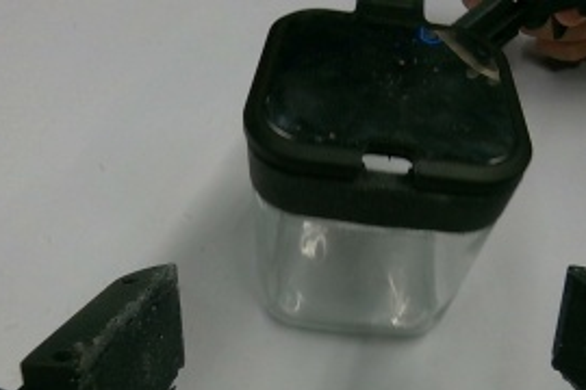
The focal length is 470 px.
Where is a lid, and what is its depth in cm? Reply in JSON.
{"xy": [380, 85], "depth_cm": 12.7}
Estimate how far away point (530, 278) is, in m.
0.20
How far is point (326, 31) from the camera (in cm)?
14.0
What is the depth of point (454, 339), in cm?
18.4
